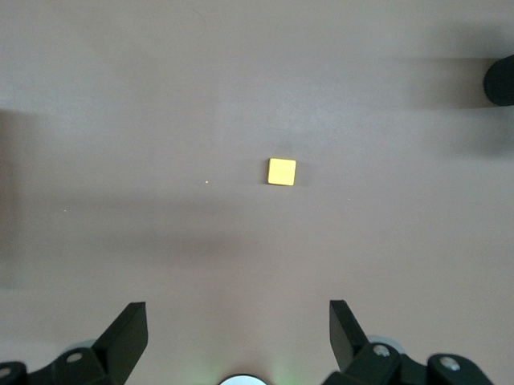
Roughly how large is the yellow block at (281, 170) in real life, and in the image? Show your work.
Physical size ≈ 5.1 cm
Opposite edges: (280, 185), (283, 159)
Size in pixels = √((283 − 280)² + (185 − 159)²) = 26 px
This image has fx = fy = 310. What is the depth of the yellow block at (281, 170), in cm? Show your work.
Distance from the camera = focal length × physical size / size in pixels = 310 × 5.1 / 26 = 60.8 cm
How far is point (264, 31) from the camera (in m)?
0.615
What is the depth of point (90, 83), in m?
0.629
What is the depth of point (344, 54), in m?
0.622
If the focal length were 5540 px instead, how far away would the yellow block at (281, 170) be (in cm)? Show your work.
Distance from the camera = focal length × physical size / size in pixels = 5540 × 5.1 / 26 = 1086.7 cm
